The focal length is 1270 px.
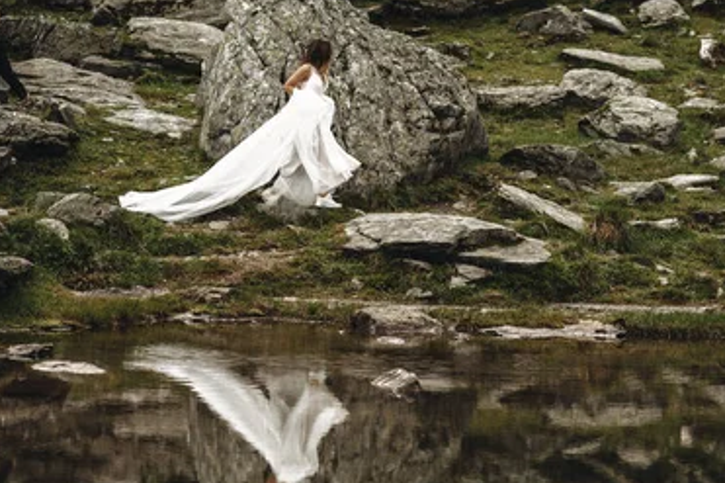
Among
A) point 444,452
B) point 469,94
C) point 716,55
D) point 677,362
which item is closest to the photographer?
point 444,452

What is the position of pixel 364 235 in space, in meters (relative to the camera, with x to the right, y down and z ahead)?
(0.03, -0.10, 21.24)

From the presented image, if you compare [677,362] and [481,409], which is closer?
[481,409]

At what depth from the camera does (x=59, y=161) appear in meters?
25.0

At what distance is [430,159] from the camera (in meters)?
25.9

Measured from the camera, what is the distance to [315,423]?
11.4m

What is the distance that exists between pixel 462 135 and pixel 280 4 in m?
4.84

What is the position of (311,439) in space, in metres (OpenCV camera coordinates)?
(-0.43, 1.68, 10.83)

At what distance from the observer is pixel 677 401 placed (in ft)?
44.1

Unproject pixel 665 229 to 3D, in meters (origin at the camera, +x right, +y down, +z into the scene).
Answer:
(5.72, -0.22, 24.04)

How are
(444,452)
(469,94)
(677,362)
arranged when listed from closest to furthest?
(444,452), (677,362), (469,94)

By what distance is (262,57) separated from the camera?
26.4 meters

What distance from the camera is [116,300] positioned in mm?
17443

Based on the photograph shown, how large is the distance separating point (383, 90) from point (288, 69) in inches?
79.8

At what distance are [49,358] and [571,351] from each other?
6.74 meters

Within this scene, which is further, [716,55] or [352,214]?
[716,55]

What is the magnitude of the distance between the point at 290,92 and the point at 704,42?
58.3 ft

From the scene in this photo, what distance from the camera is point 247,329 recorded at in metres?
17.0

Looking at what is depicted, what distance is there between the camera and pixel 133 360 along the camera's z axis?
14193 millimetres

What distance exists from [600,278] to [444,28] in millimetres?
20429

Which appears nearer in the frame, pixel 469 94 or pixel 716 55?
pixel 469 94

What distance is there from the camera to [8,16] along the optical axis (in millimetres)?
34223

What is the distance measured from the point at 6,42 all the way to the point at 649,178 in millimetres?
16663
